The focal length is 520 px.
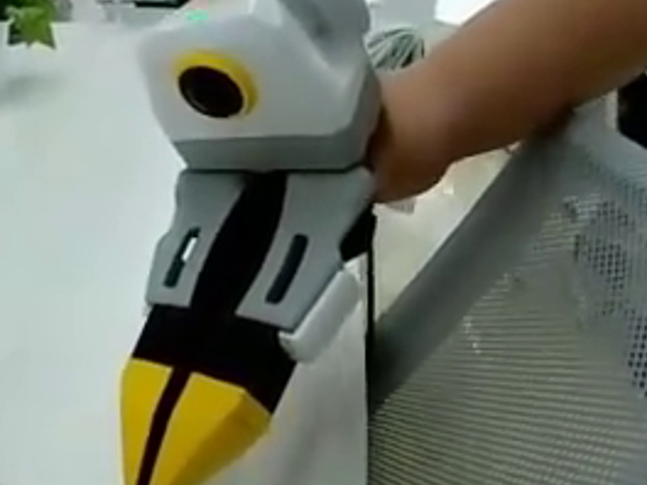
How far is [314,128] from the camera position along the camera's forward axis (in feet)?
0.552

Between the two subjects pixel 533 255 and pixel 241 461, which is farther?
pixel 533 255

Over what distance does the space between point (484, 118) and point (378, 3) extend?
5.363 meters

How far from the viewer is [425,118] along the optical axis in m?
0.232

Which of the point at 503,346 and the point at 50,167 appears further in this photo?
the point at 50,167

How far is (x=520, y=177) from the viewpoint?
0.962 feet

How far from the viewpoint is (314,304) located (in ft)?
0.526

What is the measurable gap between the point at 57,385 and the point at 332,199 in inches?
6.76

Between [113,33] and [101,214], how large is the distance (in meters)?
1.272

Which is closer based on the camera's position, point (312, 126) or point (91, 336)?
point (312, 126)

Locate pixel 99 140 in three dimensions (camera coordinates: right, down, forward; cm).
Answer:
(-25.2, -12.2, 55.2)

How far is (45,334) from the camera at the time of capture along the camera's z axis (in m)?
0.264

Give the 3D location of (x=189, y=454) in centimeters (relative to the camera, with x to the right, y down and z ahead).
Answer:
(-3.7, 6.3, 14.1)

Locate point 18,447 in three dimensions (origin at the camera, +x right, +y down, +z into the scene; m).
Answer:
(-0.135, 0.094, 0.193)

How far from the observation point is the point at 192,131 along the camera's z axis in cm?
18.1

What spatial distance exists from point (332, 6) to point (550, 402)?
187 millimetres

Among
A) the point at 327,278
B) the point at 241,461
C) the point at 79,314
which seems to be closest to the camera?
the point at 327,278

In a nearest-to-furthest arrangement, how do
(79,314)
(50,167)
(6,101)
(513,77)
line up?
(513,77)
(79,314)
(50,167)
(6,101)

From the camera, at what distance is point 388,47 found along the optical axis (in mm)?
1113

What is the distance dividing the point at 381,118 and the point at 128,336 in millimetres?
184

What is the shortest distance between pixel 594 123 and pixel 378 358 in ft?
0.650

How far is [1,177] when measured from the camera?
43.0cm

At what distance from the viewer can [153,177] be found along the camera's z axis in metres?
0.484
